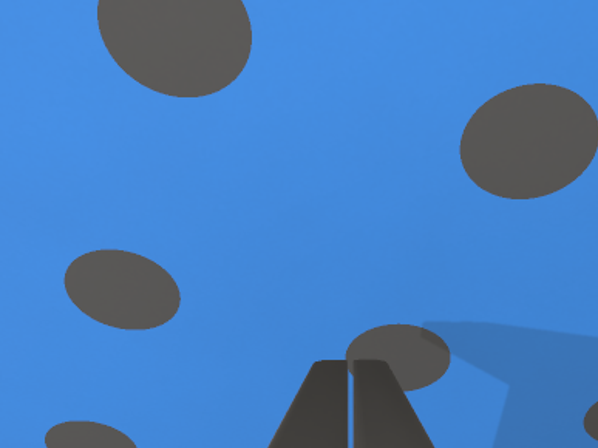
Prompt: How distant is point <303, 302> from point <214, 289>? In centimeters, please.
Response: Estimated: 1.5 centimeters.

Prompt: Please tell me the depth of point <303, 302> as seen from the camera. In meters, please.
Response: 0.117 meters or so.

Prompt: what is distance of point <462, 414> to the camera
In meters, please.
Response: Looks like 0.134 meters.

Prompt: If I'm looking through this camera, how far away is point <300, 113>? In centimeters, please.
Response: The depth is 9.4 centimeters.

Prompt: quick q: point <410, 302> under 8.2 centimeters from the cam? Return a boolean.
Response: false

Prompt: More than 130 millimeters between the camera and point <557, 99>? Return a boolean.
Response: false

